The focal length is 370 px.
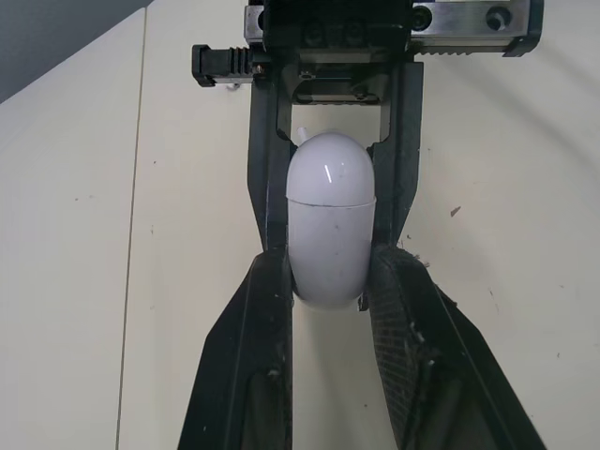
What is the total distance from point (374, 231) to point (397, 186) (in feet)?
0.049

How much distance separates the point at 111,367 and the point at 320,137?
239mm

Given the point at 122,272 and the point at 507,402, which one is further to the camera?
the point at 122,272

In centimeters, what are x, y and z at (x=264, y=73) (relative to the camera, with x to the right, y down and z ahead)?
(-1.1, -4.8, 11.6)

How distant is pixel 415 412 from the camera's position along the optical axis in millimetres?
63

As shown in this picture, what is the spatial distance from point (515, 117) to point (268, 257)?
191 mm

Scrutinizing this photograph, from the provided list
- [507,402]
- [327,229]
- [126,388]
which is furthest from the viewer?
[126,388]

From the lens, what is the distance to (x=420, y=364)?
60 mm

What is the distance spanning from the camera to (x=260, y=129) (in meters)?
0.116

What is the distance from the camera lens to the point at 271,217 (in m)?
0.111

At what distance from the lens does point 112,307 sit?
275 mm

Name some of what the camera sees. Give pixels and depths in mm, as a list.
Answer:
- case (328, 216): 79 mm

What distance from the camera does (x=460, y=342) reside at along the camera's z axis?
6.3 cm

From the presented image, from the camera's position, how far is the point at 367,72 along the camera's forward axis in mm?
117

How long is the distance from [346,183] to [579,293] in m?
0.137

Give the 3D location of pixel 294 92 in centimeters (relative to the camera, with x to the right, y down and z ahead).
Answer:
(-0.2, -4.8, 13.3)

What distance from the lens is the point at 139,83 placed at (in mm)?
441

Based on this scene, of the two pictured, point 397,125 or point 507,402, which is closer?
point 507,402
